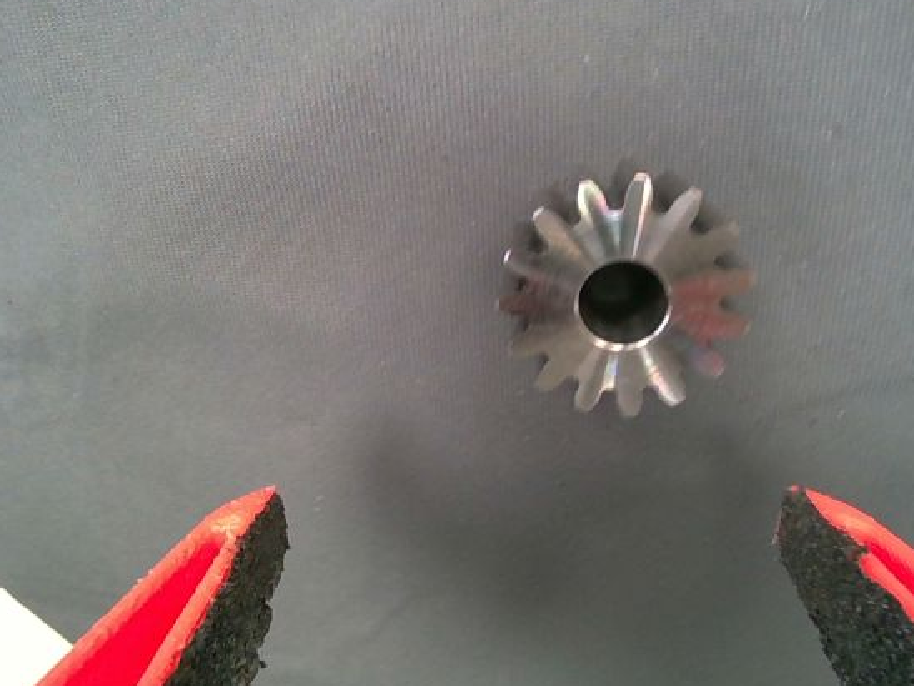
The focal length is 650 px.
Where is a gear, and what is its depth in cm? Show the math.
Location: (623, 290)
Edges: (615, 396), (639, 174)
Size in the image = √((639 - 615)² + (396 - 174)²) = 223 px
True size ≈ 3.8 cm
Depth = focal length · true size / size in the image = 650 · 3.8 / 223 = 11.1 cm
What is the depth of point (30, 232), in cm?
14.2
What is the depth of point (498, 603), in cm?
16.7
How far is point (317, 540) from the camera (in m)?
0.17
